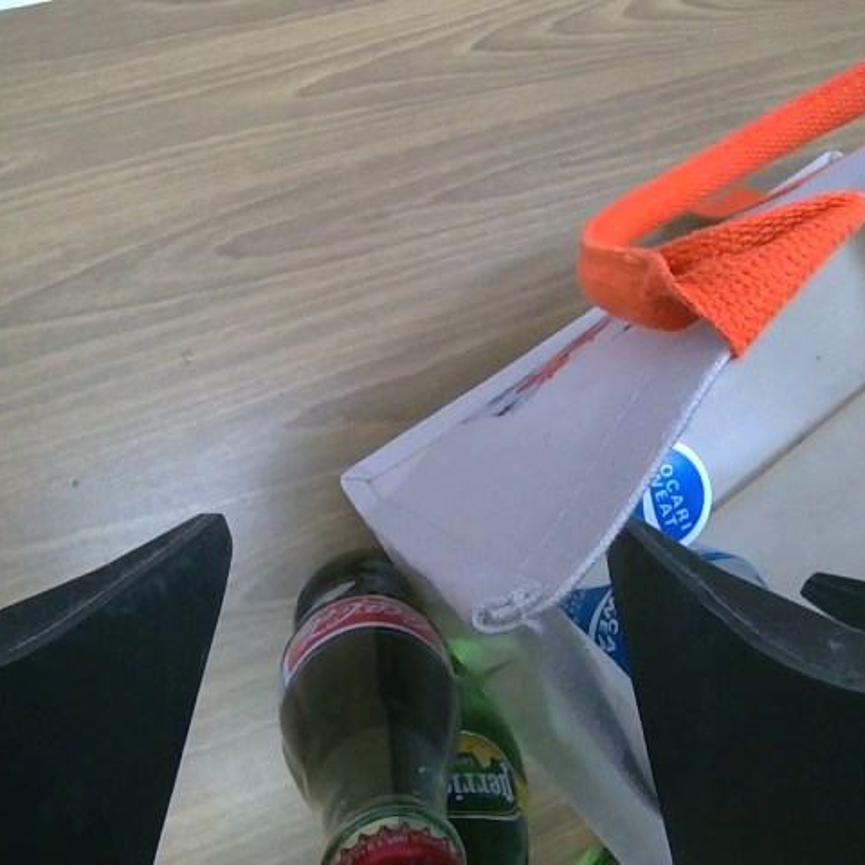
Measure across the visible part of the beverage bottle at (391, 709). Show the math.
Actual span: about 5.1 cm
Endpoints: (282, 715), (456, 706)
Apparent span = sqrt((456 - 282)^2 + (715 - 706)^2) = 174 px
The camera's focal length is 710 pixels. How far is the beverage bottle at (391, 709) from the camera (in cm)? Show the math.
Distance = focal length * actual span / apparent span = 710 * 5.1 / 174 = 20.8 cm
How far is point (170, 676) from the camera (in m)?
0.118
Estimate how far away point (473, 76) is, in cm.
37.8
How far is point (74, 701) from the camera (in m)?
0.088
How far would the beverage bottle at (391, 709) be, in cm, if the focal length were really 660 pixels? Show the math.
Distance = focal length * actual span / apparent span = 660 * 5.1 / 174 = 19.3 cm
